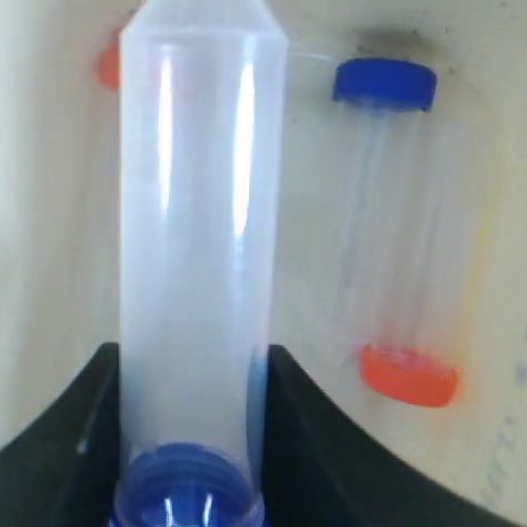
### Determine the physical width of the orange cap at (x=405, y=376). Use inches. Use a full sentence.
From the image, the width of the orange cap at (x=405, y=376) is estimated at 0.8 in.

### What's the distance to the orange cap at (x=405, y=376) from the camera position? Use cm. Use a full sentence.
The orange cap at (x=405, y=376) is at a depth of 20.4 cm.

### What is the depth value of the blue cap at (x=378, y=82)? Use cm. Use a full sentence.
The blue cap at (x=378, y=82) has a depth from the camera of 19.0 cm.

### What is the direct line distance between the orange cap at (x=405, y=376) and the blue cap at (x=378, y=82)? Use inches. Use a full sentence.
The vector from the orange cap at (x=405, y=376) to the blue cap at (x=378, y=82) has a length of 4.2 in.

